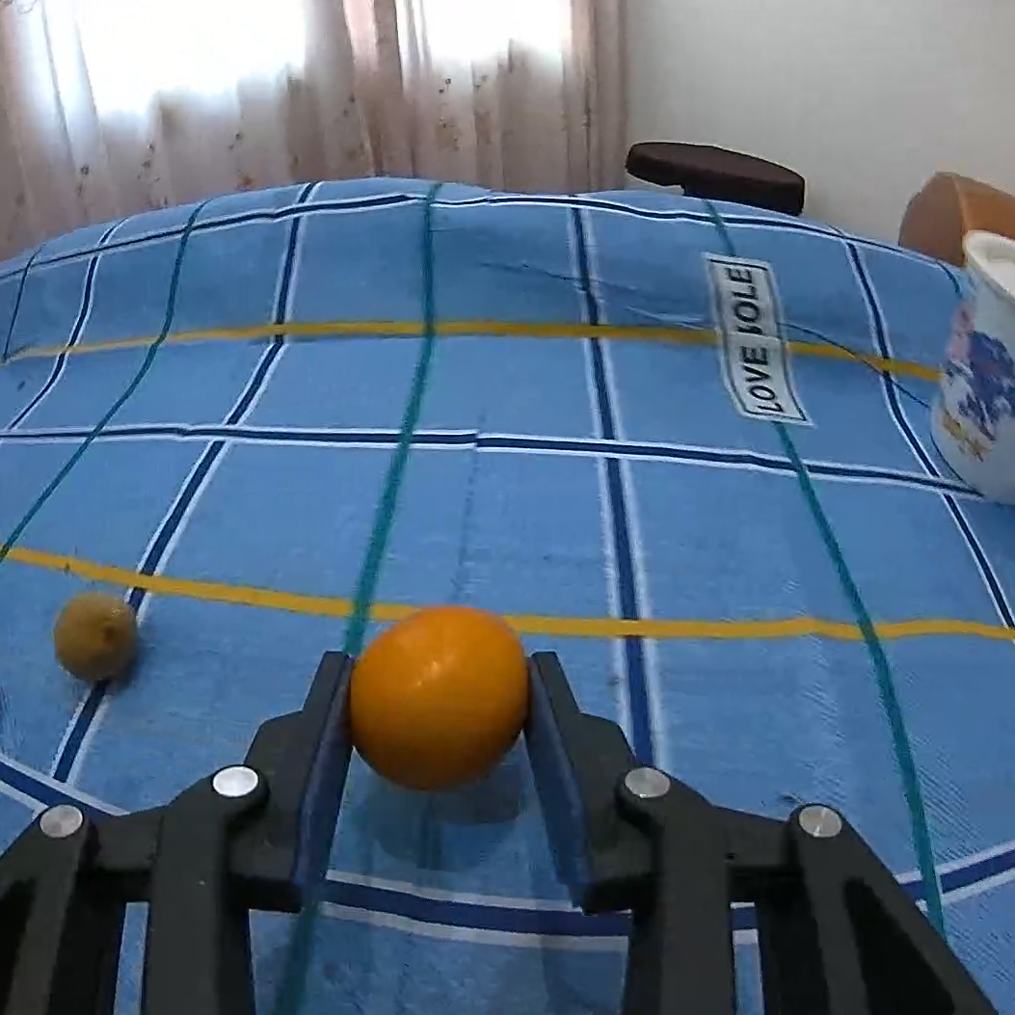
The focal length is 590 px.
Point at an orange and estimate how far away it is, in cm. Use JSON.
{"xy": [440, 689], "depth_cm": 10.1}
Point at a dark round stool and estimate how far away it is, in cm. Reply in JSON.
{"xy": [708, 172], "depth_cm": 143.0}
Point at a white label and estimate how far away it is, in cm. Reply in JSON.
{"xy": [757, 363], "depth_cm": 23.9}
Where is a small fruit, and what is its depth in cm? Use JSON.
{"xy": [93, 633], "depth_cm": 14.5}
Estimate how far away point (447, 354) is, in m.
0.259
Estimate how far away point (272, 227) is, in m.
0.296
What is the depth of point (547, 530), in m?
0.183
